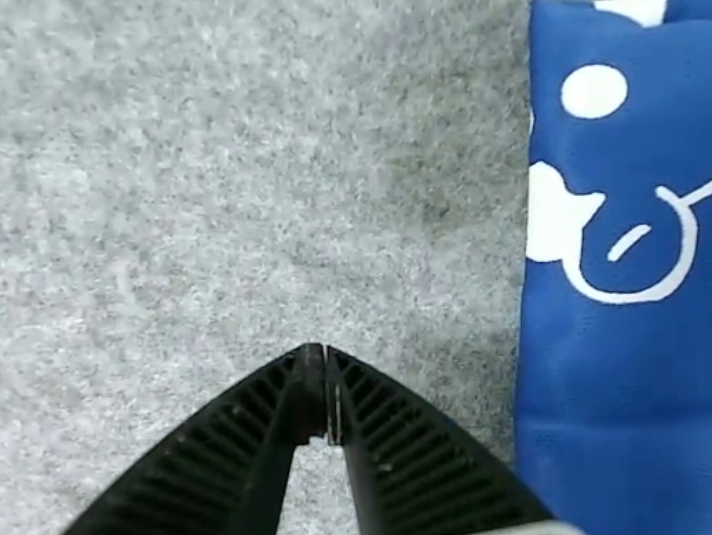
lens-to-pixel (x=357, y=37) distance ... 13.4 centimeters.
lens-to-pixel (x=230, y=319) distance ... 15.9 centimeters.
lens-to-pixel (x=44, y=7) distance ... 13.2 centimeters.
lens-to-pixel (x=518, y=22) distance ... 13.3 centimeters.
